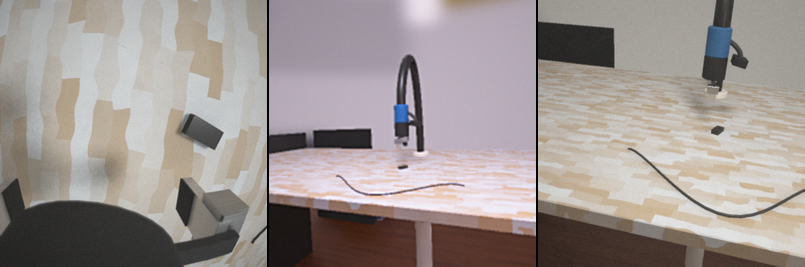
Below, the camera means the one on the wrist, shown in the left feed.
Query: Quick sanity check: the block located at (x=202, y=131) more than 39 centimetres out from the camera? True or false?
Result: false
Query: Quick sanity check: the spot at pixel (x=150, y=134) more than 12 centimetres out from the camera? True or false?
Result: true
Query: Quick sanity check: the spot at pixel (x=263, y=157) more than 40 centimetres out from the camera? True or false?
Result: false
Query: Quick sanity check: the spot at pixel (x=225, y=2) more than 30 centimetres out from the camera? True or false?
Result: false
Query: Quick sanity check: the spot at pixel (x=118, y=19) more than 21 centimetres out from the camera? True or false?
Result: false
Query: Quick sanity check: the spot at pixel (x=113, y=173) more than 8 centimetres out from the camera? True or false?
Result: true
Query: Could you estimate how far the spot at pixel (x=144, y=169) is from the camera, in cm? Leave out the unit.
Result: 18.3
